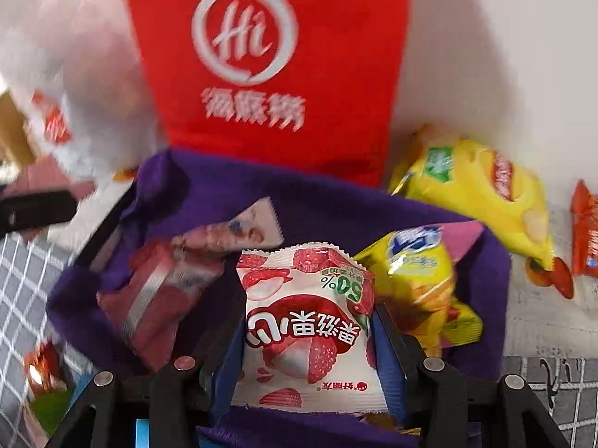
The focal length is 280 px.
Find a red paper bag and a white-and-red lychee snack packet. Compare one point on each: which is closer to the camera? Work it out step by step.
Red paper bag: pixel (271, 32), depth ≈ 15.2 cm
White-and-red lychee snack packet: pixel (310, 356), depth ≈ 9.6 cm
Depths: 9.6 < 15.2
Closer: white-and-red lychee snack packet
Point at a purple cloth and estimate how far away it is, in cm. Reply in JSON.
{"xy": [184, 190], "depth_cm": 26.7}
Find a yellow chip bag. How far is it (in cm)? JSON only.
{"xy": [451, 171], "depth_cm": 22.8}
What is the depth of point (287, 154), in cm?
23.5
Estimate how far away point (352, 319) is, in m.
0.101
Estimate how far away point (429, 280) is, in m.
0.149
